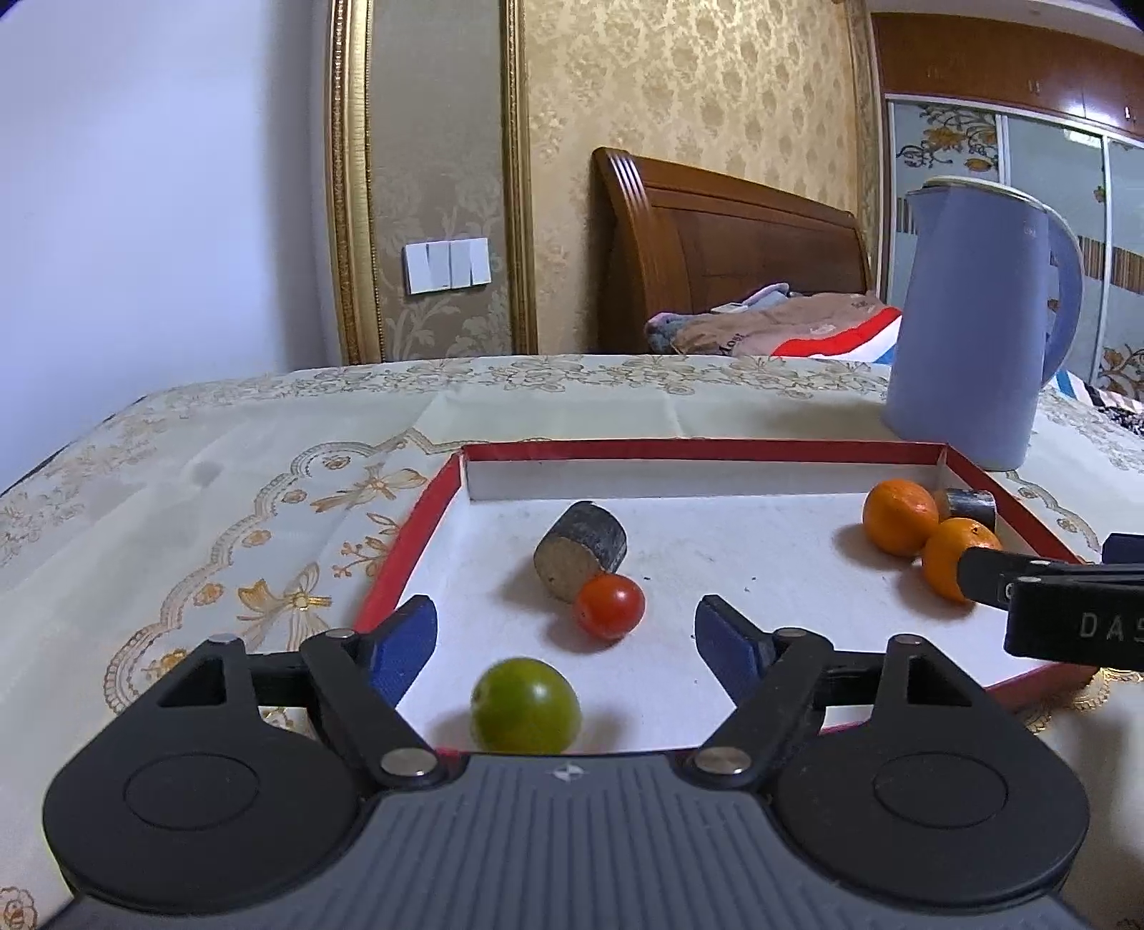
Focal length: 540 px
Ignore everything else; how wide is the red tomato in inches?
~1.0 in
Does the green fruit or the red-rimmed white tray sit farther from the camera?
The red-rimmed white tray
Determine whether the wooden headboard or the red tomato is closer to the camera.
The red tomato
